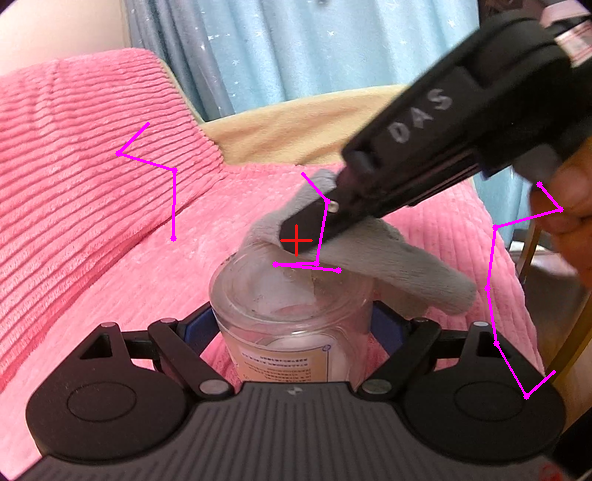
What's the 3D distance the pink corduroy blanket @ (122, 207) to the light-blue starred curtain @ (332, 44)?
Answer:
63.3 centimetres
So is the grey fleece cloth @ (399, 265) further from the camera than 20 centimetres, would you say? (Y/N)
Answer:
N
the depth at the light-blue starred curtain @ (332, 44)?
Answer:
59.8 centimetres
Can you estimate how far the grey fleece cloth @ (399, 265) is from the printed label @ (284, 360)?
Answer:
6.4 centimetres
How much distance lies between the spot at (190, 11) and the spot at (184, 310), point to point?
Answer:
78.5 centimetres
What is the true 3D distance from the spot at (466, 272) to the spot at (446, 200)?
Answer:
16.1 centimetres
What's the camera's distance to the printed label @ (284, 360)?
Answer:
10.5 centimetres
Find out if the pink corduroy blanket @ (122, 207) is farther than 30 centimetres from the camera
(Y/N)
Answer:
Y
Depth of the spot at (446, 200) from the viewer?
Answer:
35.8 centimetres
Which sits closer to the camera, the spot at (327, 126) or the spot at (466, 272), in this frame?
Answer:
The spot at (466, 272)
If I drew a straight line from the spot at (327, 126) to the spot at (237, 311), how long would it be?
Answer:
53.3 centimetres
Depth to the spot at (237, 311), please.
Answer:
11.3 centimetres
